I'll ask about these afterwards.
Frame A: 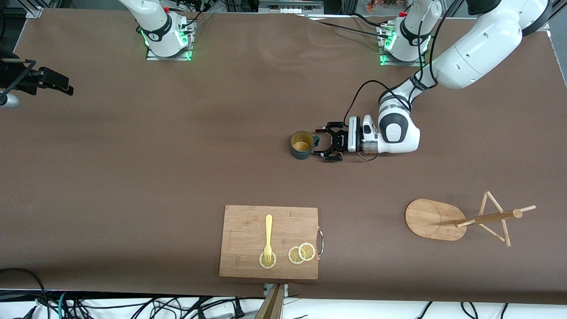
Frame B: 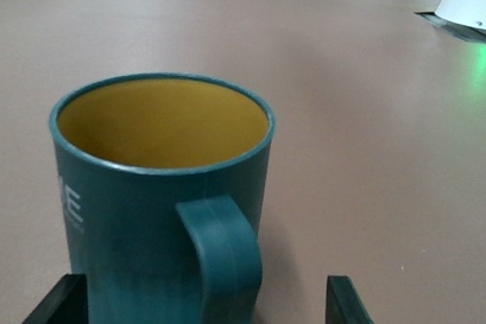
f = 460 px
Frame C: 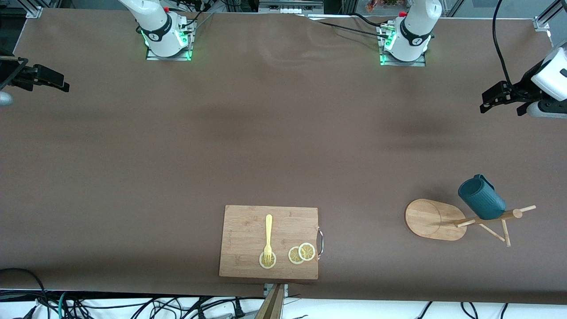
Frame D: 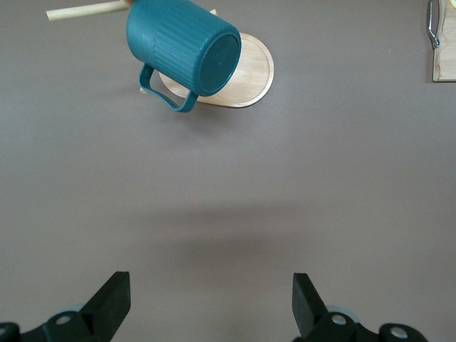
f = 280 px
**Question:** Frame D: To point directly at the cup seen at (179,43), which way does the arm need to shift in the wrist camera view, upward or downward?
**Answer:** Up.

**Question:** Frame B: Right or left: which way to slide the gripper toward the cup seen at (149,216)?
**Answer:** Left, that's it.

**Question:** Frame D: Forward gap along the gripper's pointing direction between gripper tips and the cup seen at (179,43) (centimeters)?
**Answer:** About 11.0 cm, forward only.

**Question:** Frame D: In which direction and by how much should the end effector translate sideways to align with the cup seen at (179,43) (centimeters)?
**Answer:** Estimate: 3.8 cm left.

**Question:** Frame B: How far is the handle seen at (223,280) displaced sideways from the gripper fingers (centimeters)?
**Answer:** Best guess: 0.7 cm right.

